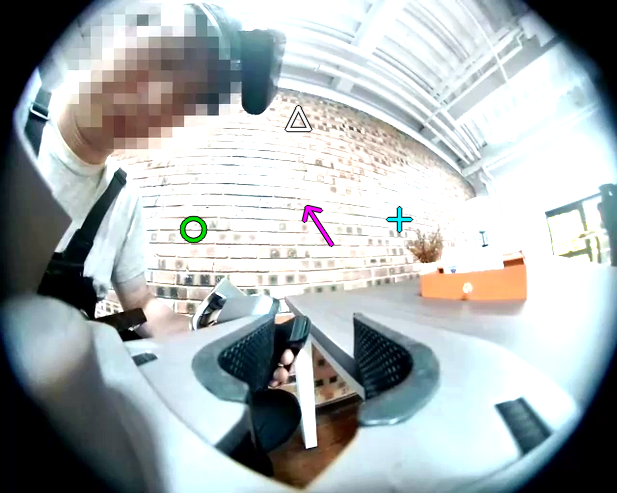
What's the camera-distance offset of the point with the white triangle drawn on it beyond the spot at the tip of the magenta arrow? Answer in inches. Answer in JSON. {"estimate_in": 4.9}
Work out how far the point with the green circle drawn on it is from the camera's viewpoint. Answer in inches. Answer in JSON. {"estimate_in": 20.8}
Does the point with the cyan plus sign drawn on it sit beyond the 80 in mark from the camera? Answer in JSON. {"estimate": false}
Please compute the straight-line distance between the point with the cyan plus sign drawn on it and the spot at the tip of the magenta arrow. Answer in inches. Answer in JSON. {"estimate_in": 25.7}
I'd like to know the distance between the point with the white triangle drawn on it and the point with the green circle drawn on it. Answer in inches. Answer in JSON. {"estimate_in": 38.1}
